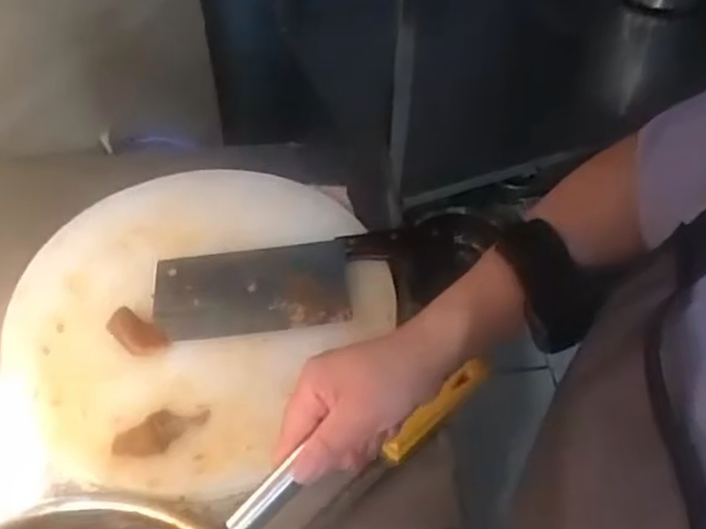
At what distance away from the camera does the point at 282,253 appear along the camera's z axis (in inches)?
29.12

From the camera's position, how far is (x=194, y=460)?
623 mm

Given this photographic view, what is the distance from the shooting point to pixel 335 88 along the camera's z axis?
5.262 feet

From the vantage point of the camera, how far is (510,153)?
118.5 centimetres

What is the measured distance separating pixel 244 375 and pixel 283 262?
0.407 ft

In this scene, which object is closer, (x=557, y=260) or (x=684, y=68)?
(x=557, y=260)

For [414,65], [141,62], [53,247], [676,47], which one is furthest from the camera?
[676,47]

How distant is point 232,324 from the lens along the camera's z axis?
70.8 cm

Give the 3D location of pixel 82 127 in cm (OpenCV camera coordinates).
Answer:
(-43.9, -22.2, 120.4)

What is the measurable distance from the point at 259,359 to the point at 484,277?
28.1 cm

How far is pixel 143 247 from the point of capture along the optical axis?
0.768 metres

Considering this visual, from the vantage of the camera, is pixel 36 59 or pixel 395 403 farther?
pixel 36 59

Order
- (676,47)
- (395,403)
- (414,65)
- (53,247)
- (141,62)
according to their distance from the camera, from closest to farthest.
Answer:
1. (395,403)
2. (53,247)
3. (414,65)
4. (141,62)
5. (676,47)

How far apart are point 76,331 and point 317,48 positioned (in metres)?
0.997

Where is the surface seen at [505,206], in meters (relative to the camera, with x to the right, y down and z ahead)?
(0.332, -0.126, 1.588)

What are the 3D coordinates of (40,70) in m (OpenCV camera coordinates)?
(-0.469, -0.292, 1.113)

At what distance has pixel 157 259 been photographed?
0.761 m

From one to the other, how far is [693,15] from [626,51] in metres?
0.139

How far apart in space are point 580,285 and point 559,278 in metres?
0.014

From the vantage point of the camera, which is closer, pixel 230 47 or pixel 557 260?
pixel 557 260

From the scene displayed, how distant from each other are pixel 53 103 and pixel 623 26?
1.003 meters

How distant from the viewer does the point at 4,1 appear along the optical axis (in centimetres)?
102.4

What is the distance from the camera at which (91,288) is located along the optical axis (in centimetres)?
74.1
